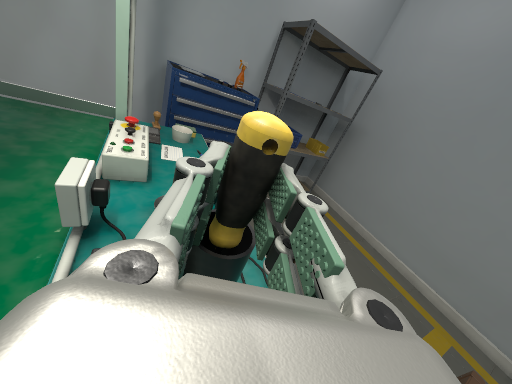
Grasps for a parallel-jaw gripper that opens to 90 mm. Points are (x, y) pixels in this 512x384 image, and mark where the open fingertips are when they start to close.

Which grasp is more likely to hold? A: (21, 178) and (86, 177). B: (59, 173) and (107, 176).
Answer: B

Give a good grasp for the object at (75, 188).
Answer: [[53, 186], [117, 183]]

